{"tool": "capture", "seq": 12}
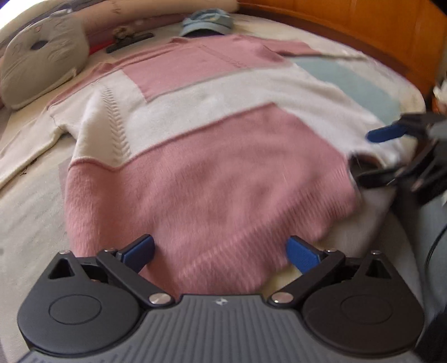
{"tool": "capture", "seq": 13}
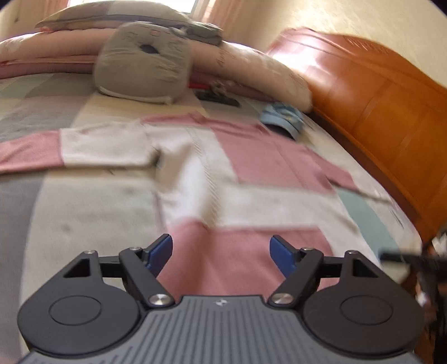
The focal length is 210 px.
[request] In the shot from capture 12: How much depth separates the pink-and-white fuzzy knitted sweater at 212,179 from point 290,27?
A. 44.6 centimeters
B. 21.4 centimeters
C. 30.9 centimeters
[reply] A.
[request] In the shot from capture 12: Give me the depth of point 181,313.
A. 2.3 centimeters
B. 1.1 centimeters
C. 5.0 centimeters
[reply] C.
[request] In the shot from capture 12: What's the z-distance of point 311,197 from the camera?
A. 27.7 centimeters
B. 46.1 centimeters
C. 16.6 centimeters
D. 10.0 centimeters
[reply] C.
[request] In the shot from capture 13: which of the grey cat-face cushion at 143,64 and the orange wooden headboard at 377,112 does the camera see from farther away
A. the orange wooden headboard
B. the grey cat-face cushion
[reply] A.
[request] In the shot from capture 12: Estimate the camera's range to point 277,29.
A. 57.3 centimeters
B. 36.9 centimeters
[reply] A.
